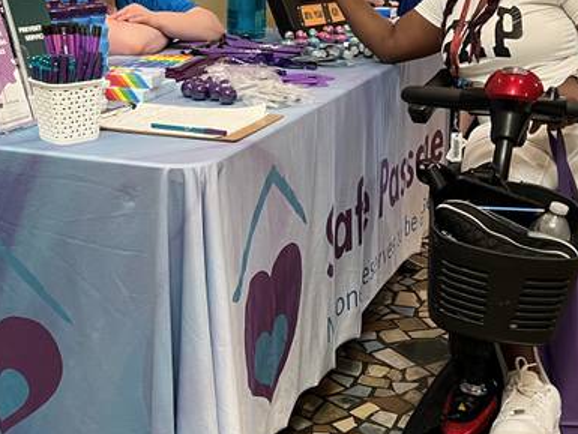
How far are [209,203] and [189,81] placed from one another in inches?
23.6

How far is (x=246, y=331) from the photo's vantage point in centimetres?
172

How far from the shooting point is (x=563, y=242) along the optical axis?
5.27 feet

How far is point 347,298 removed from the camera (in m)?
2.41

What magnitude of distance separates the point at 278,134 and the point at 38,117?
0.46m

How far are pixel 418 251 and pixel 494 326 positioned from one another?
5.47 feet

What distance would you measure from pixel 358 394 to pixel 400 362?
0.23m

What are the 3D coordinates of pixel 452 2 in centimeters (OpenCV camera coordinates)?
(39, -51, 215)

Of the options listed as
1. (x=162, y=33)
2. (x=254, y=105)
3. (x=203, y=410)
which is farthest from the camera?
(x=162, y=33)

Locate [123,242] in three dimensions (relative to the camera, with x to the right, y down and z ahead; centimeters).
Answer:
(-27, 4, 150)

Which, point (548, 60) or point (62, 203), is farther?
point (548, 60)

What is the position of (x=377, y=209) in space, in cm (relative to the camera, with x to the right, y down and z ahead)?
(25, -2, 257)

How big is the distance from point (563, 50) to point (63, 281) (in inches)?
47.2

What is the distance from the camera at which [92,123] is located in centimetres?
159

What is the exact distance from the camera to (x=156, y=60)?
2297 mm

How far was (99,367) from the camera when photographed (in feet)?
5.22

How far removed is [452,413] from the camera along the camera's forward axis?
1.86m

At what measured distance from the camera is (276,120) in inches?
70.5

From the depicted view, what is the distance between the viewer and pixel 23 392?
66.1 inches

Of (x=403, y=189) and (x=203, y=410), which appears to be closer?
(x=203, y=410)

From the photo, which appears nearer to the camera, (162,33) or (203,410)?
(203,410)

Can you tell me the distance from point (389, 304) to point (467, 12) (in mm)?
1152

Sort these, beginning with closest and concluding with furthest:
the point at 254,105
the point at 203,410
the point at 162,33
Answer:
the point at 203,410
the point at 254,105
the point at 162,33
